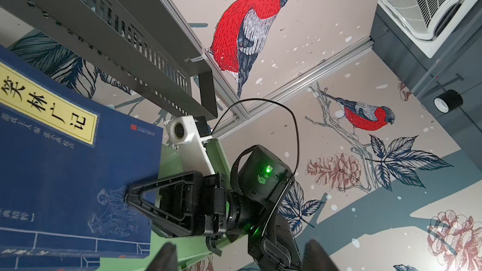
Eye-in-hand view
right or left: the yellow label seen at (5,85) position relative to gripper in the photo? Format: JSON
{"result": "left"}
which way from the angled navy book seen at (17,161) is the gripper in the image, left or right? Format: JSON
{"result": "right"}
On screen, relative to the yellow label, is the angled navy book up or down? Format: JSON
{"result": "down"}
